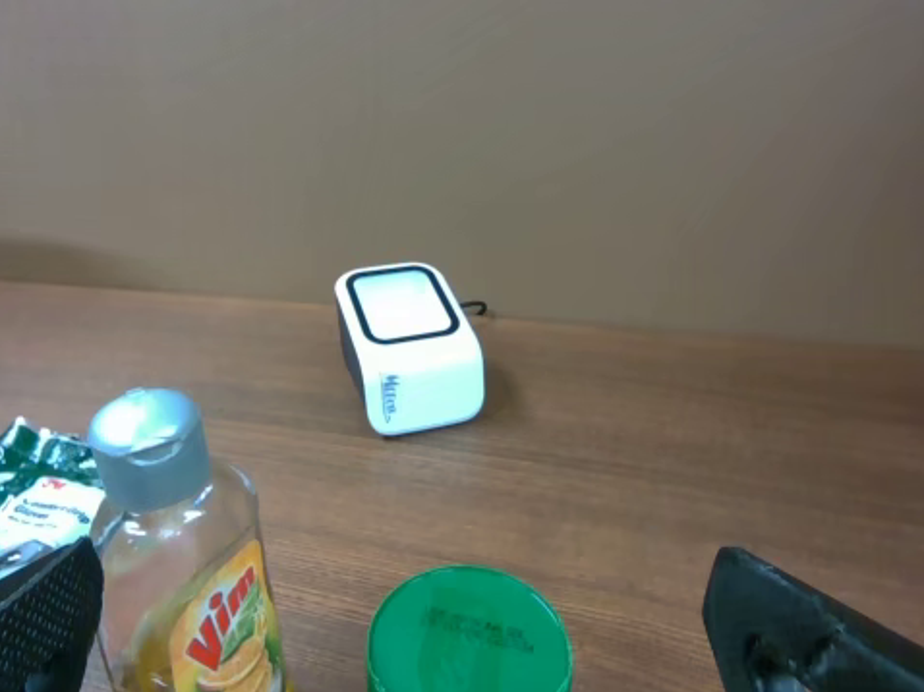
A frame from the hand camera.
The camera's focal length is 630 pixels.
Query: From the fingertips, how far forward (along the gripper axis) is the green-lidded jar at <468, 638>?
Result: 7.3 centimeters
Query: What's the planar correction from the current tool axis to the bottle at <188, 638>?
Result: 6.7 centimeters left; 9.1 centimeters down
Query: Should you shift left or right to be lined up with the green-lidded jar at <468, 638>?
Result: Right
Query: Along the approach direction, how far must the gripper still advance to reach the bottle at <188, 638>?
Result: 6.5 centimeters
